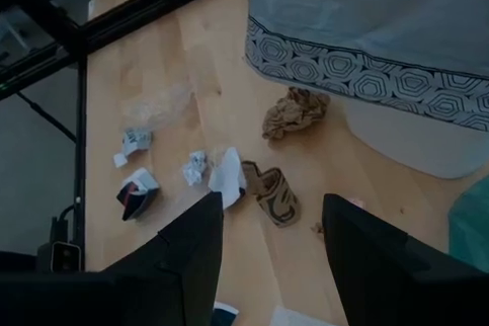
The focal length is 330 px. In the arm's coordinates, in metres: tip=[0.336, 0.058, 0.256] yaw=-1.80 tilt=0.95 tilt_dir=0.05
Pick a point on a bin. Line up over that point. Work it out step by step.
Bin: at (417, 130)
Spot straight below the gripper: (344, 301)
Offset right in the image ~ 0.098 m
Offset up in the image ~ 0.150 m
Image right, in the arm's axes = (cos(yaw), sin(yaw)) = (cos(-1.80), sin(-1.80)) = (-0.227, -0.974)
Image up, in the arm's axes = (-sin(yaw), cos(yaw)) = (0.974, -0.227)
Move = offset right * image right + offset up * image up = 0.098 * (-0.227, -0.974) + 0.150 * (0.974, -0.227) = (0.124, -0.130) m
New position = tip + move = (0.336, 0.058) + (0.124, -0.130) = (0.460, -0.072) m
Distance to move = sqrt(0.124**2 + (-0.130)**2) = 0.180 m
Lined up before moving (within 0.02 m)? 0.180 >= 0.02, so no
